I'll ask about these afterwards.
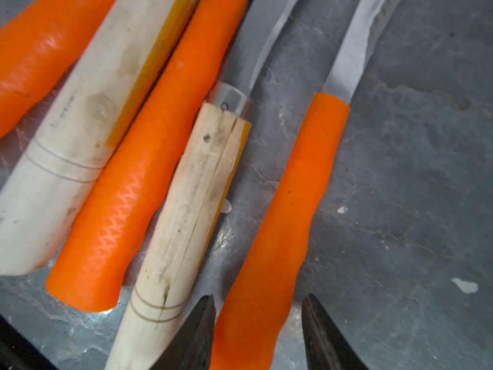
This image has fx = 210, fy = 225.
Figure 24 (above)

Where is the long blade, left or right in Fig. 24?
Right.
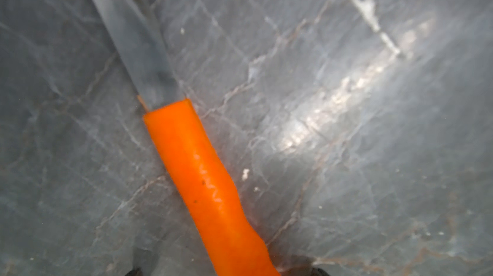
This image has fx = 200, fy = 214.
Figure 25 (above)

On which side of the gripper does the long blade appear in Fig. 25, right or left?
Left.
